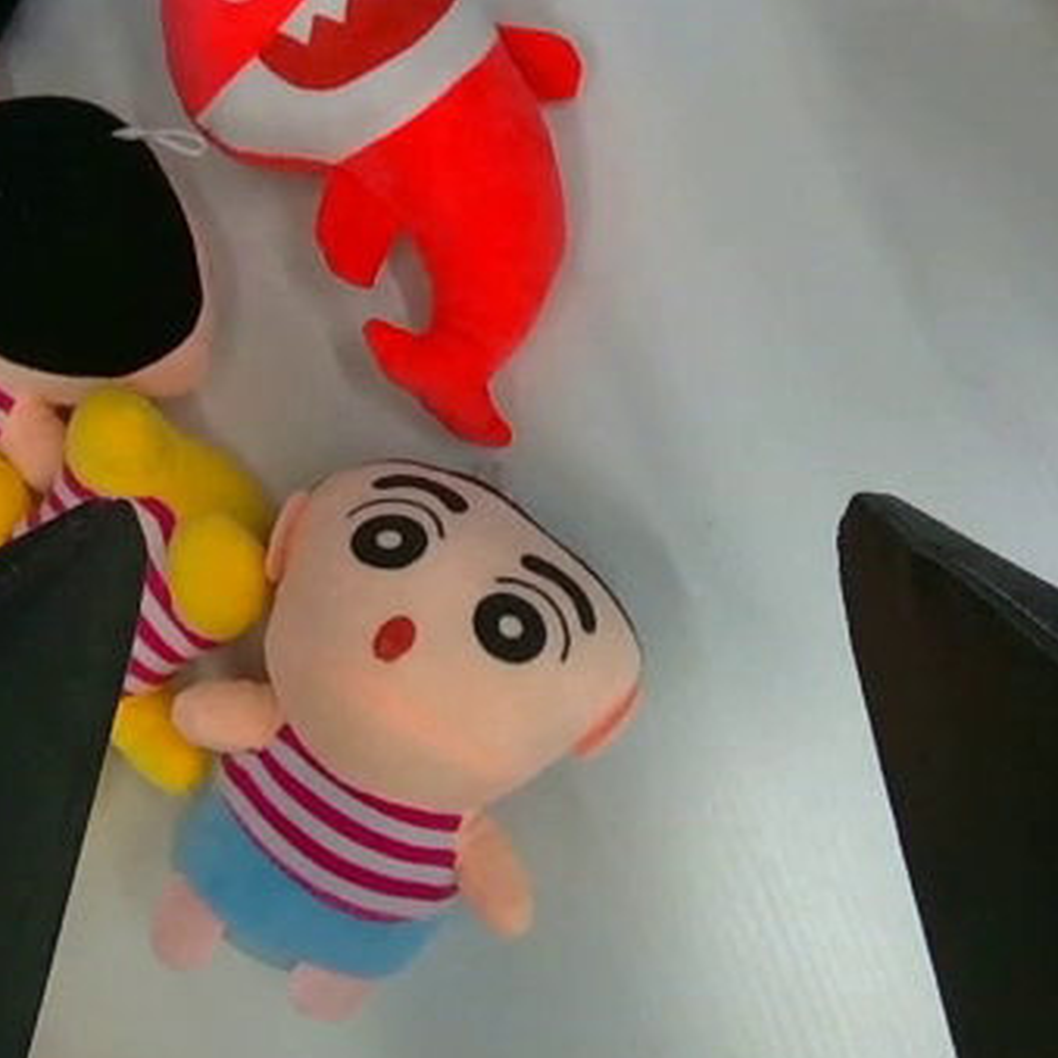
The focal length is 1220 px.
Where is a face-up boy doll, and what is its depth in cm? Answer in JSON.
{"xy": [435, 716], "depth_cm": 35.5}
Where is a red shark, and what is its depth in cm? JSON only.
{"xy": [372, 60], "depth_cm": 40.8}
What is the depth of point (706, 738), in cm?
42.8
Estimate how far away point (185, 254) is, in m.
0.427
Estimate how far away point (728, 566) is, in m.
0.439
